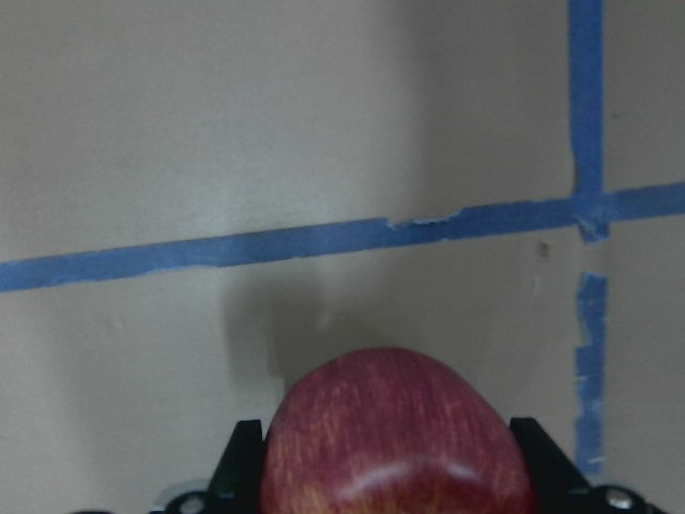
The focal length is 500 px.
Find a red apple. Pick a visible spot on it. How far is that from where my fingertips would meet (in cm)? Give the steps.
Where the fingertips would meet: at (383, 437), depth ≈ 16.0 cm
Red apple: at (381, 433), depth ≈ 12.8 cm
Ahead = object depth - fingertip depth = 12.8 - 16.0 = -3.2 cm
Right of the fingertips ≈ -0.3 cm
Down from the fingertips ≈ -1.2 cm
Distance = √(ahead² + right² + down²) = √((-3.2)² + (-0.3)² + (-1.2)²) = 3.4 cm
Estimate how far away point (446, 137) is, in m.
0.149
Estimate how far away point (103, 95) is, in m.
0.147
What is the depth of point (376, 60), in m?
0.144
